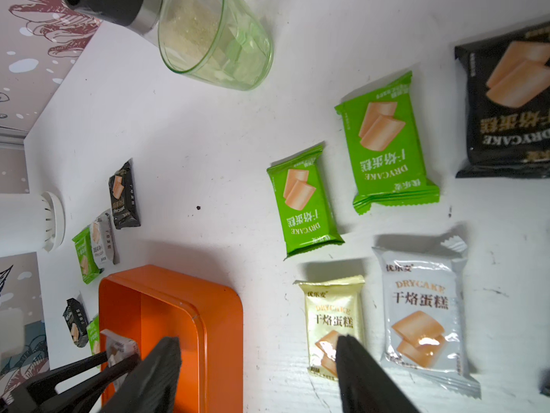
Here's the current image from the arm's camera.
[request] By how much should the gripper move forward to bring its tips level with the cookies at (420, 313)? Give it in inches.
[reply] 2.3
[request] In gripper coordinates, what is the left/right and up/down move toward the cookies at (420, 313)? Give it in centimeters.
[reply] right by 10.6, down by 4.6
